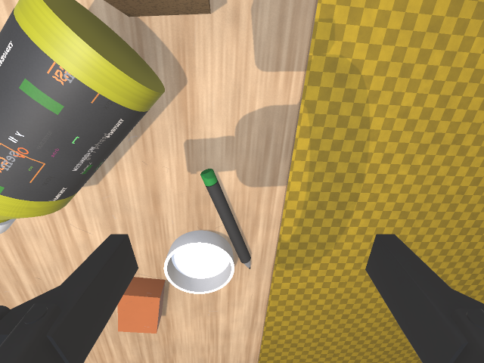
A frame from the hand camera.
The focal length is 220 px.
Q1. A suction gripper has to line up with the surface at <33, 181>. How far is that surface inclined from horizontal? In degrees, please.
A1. 35

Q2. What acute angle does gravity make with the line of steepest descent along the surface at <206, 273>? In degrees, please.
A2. 90

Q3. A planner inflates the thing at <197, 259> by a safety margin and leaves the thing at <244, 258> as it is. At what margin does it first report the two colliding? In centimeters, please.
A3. 0.4

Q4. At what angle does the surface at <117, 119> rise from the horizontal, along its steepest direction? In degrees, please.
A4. 57

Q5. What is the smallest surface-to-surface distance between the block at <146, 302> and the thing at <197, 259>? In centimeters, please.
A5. 1.9

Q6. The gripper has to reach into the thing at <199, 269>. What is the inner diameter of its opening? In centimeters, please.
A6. 6.2

